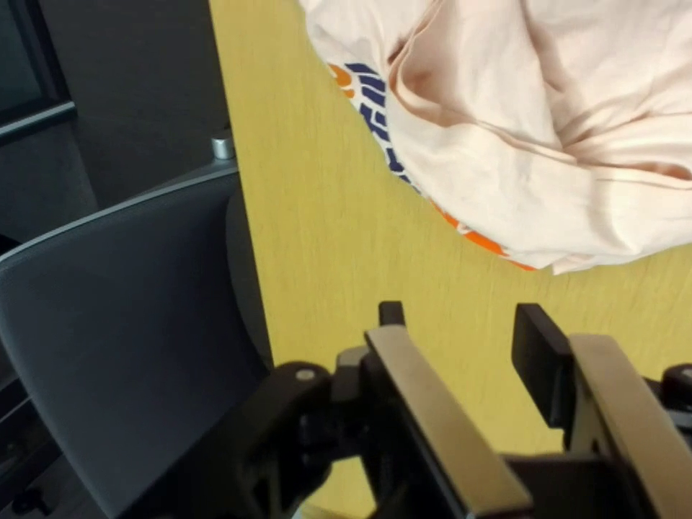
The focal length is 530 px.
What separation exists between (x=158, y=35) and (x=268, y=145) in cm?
147.1

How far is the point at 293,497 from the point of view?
10.8 centimetres

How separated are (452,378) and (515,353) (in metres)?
0.347

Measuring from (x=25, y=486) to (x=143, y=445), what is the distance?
2.078 m

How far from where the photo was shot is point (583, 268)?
356 millimetres

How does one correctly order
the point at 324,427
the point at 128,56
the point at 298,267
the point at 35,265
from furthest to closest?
the point at 128,56, the point at 298,267, the point at 35,265, the point at 324,427

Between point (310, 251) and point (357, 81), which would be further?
point (310, 251)

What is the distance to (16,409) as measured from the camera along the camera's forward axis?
7.462 ft

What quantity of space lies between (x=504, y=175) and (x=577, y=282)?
0.422ft

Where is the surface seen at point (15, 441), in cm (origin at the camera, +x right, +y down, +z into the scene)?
(-141.8, 78.3, 232.8)

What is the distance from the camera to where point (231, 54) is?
16.64 inches

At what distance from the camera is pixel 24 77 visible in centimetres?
213.4

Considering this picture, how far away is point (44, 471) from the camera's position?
230.3cm

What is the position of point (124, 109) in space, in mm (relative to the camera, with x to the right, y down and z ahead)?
(-806, -546, 1965)

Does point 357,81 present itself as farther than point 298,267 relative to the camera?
No

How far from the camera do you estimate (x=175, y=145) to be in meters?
1.934

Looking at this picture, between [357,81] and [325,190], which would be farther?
[325,190]

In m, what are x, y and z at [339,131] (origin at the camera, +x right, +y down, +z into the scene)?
(-0.004, -0.100, 0.413)

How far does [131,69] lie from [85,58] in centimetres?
22.2

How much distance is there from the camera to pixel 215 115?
5.767 feet

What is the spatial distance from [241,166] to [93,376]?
283 millimetres

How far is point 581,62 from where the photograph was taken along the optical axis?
29.9 cm

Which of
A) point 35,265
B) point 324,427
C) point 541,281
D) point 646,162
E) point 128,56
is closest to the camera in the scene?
point 324,427
